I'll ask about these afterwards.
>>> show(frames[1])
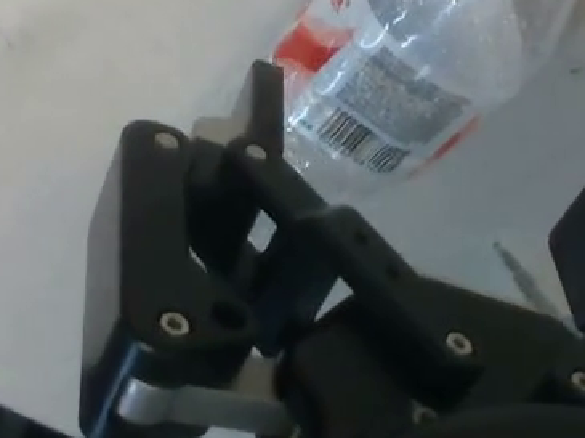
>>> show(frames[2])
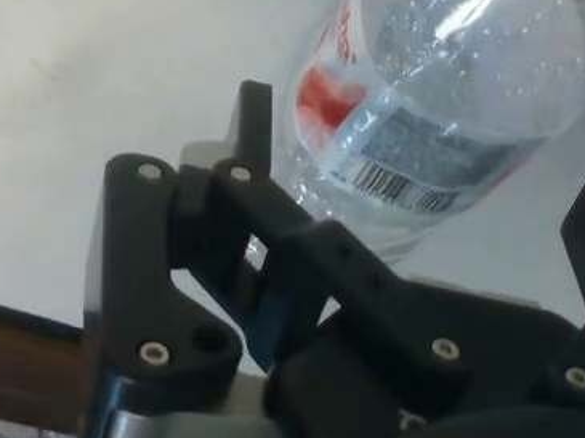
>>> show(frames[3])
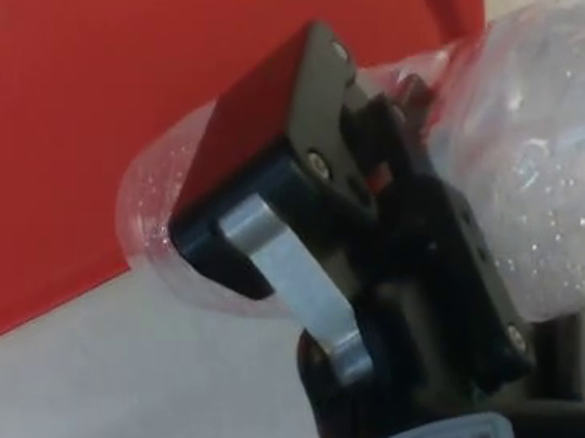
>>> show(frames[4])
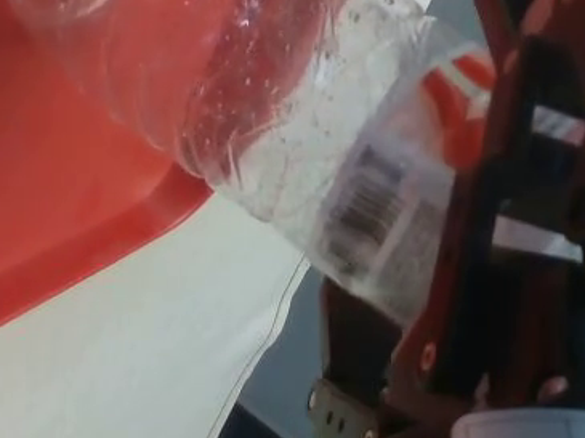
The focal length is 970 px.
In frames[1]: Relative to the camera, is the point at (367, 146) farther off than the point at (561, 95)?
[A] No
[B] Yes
[A] No
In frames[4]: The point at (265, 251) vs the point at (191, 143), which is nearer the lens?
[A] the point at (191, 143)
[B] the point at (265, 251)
[A] the point at (191, 143)
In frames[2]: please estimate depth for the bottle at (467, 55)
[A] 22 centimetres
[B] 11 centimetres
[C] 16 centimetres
[A] 22 centimetres
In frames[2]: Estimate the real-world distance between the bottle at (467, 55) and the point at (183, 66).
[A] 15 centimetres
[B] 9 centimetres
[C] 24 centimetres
[A] 15 centimetres
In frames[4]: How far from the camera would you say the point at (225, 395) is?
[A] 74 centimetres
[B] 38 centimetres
[A] 74 centimetres
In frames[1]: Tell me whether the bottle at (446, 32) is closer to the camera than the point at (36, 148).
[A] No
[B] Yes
[B] Yes
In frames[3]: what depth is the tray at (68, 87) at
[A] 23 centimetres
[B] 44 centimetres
[B] 44 centimetres
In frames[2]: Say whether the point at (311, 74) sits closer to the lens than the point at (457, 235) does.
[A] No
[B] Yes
[B] Yes
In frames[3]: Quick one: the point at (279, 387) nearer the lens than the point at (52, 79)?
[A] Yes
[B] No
[B] No
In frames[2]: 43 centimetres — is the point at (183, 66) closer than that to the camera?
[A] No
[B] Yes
[B] Yes
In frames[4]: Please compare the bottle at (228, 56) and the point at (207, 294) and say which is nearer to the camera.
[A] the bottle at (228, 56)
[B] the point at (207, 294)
[A] the bottle at (228, 56)
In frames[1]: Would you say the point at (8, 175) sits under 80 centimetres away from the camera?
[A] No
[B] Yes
[B] Yes
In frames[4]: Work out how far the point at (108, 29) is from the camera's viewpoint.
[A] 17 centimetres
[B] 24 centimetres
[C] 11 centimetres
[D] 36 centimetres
[B] 24 centimetres
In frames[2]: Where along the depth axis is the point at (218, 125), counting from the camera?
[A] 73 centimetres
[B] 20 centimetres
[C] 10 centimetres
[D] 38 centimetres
[D] 38 centimetres
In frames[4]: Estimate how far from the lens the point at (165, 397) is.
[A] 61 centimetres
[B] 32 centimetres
[A] 61 centimetres
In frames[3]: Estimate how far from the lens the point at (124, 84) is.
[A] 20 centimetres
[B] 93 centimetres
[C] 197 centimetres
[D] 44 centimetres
[D] 44 centimetres
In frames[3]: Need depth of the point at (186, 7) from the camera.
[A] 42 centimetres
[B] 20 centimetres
[A] 42 centimetres
